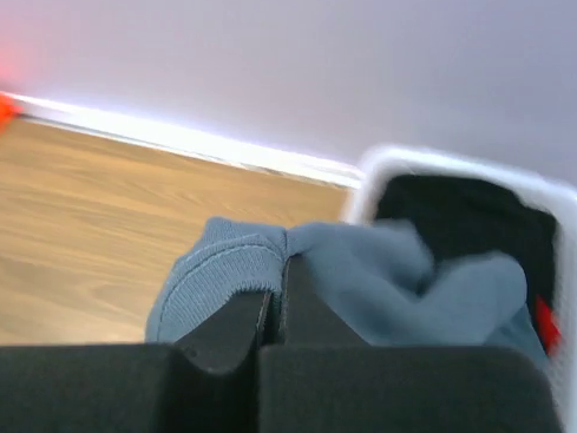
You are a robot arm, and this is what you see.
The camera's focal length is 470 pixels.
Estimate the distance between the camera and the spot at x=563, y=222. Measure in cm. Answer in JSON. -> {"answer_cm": 51.6}
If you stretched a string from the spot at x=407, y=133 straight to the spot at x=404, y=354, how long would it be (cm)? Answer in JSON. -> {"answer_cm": 57.3}
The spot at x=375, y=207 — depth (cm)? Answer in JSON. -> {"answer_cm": 56.6}
